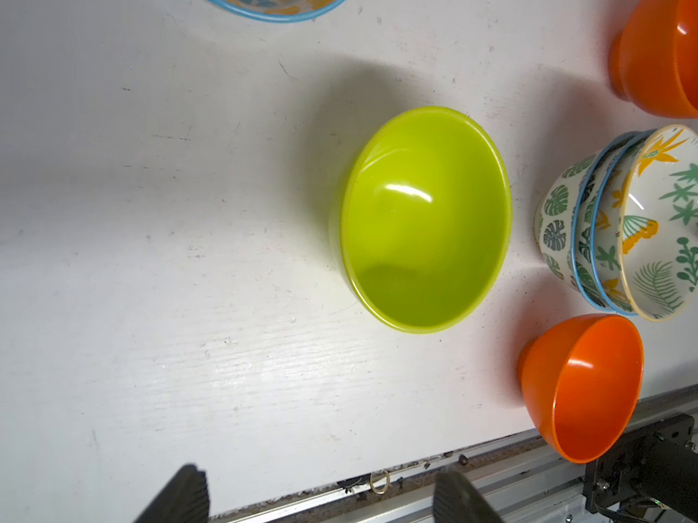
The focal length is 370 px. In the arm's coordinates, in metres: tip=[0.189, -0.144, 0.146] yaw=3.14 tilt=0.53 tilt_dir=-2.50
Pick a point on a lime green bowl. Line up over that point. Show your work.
Lime green bowl: pixel (426, 200)
Spot straight below the gripper: (227, 334)
Offset right in the picture ≈ 0.124 m
Offset up in the picture ≈ 0.072 m
Picture right, in the arm's axes = (cos(yaw), sin(yaw)) = (cos(3.14), sin(3.14)) = (-1.000, 0.002)
Picture up, in the arm's axes = (-sin(yaw), cos(yaw)) = (-0.002, -1.000)
Move = offset right × picture right + offset up × picture up = 0.124 × (-1.000, 0.002) + 0.072 × (-0.002, -1.000) = (-0.124, -0.072) m
Goal = tip + move = (0.189, -0.144) + (-0.124, -0.072) = (0.065, -0.216) m
Length of the move = √((-0.124)² + (-0.072)²) = 0.143 m
Lined up already (within 0.02 m)? 0.143 ≥ 0.02, so no
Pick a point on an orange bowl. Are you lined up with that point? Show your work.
Orange bowl: pixel (590, 361)
Spot straight below the gripper: (227, 334)
Offset right in the picture ≈ 0.300 m
Offset up in the picture ≈ -0.055 m
Picture right, in the arm's axes = (cos(yaw), sin(yaw)) = (cos(3.14), sin(3.14)) = (-1.000, 0.002)
Picture up, in the arm's axes = (-sin(yaw), cos(yaw)) = (-0.002, -1.000)
Move = offset right × picture right + offset up × picture up = 0.300 × (-1.000, 0.002) + (-0.055) × (-0.002, -1.000) = (-0.300, 0.056) m
Goal = tip + move = (0.189, -0.144) + (-0.300, 0.056) = (-0.111, -0.088) m
Length of the move = √((-0.300)² + 0.056²) = 0.305 m
Lined up (within 0.02 m)? 0.305 ≥ 0.02, so no
